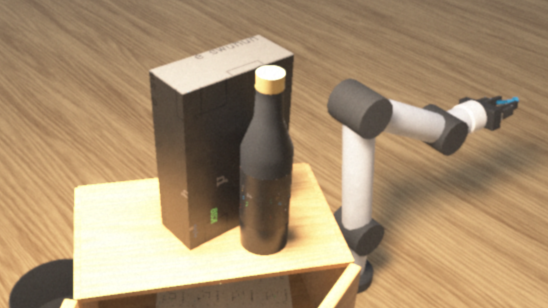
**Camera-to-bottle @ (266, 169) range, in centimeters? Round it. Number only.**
70

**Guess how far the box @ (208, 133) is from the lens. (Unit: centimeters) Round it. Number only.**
71

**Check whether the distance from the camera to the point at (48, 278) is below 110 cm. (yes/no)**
No.

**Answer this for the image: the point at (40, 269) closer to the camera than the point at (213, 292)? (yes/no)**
No.

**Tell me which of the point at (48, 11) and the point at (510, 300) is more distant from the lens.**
point at (48, 11)

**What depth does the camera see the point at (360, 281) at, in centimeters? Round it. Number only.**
148

